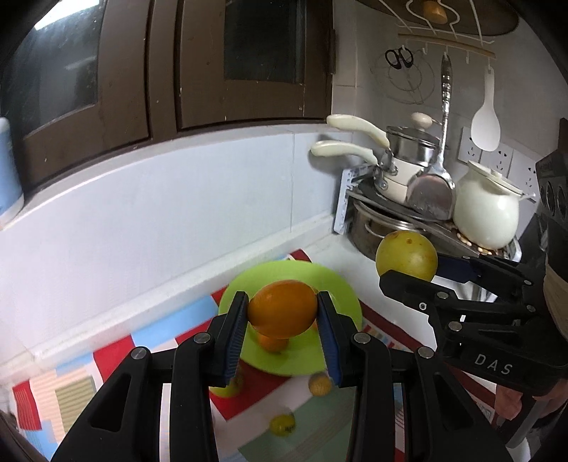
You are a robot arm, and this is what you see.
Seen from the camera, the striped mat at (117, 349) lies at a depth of 23.7 cm.
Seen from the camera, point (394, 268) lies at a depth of 13.2 cm.
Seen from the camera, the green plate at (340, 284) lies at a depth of 36.5 cm.
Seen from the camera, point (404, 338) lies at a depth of 28.5 cm.
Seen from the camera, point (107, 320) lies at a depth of 23.9 cm.
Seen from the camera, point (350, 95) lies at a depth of 39.6 cm.
